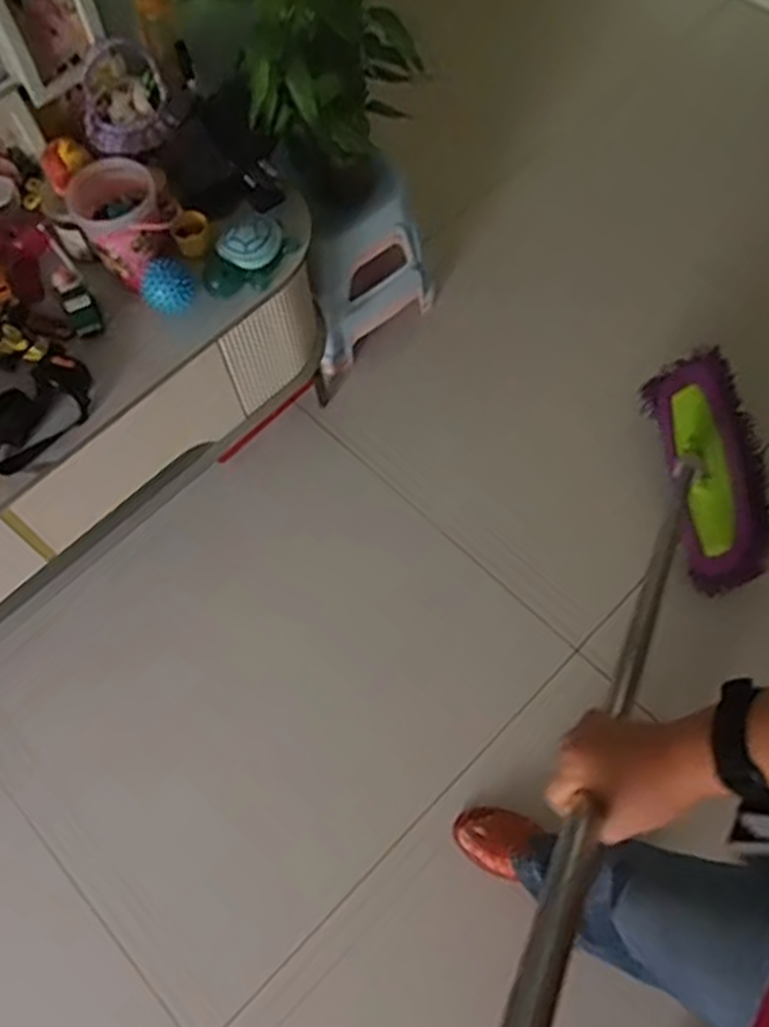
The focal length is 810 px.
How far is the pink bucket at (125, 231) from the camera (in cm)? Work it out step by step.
Edges: (96, 159), (166, 256)
True span ≈ 16.2 cm
Apparent span = √((166 - 96)² + (256 - 159)²) = 120 px
Depth = focal length · true span / apparent span = 810 · 16.2 / 120 = 109.3 cm
